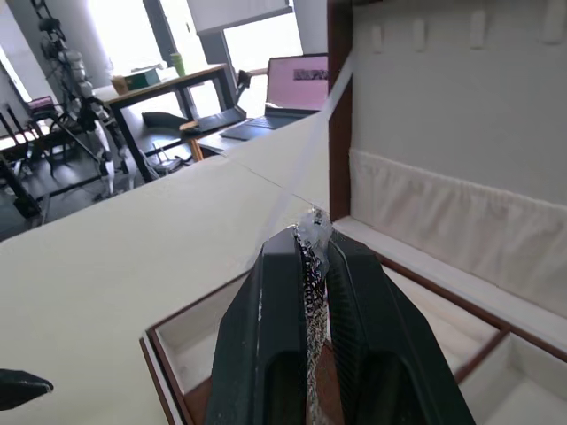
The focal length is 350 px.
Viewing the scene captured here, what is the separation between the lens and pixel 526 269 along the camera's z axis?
0.188 m

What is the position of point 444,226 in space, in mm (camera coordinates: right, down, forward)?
(105, 9, 223)

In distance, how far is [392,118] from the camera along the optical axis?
0.239 metres

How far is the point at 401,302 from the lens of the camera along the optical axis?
68 mm

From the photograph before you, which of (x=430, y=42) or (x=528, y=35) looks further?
(x=430, y=42)

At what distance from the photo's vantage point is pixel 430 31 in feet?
0.657

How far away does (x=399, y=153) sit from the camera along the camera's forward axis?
0.795 ft

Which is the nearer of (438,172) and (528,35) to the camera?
(528,35)

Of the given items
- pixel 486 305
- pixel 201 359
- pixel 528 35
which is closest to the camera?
pixel 528 35

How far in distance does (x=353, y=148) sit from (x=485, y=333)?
159mm

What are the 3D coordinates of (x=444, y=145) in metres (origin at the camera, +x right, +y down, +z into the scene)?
(0.100, -0.041, 0.213)

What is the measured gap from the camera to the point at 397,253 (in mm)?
245

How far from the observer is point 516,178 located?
18.3 cm

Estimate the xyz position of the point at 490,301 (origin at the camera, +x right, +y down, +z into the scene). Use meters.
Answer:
(0.118, 0.051, 0.195)

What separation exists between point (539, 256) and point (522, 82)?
9.0 cm

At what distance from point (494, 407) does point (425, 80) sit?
7.09 inches

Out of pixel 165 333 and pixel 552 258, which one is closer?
pixel 552 258

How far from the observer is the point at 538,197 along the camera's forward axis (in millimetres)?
177

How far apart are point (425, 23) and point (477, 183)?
0.099 metres

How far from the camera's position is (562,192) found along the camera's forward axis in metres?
0.168

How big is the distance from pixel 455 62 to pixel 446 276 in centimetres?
12.8

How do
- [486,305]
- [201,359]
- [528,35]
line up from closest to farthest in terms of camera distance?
[528,35]
[486,305]
[201,359]
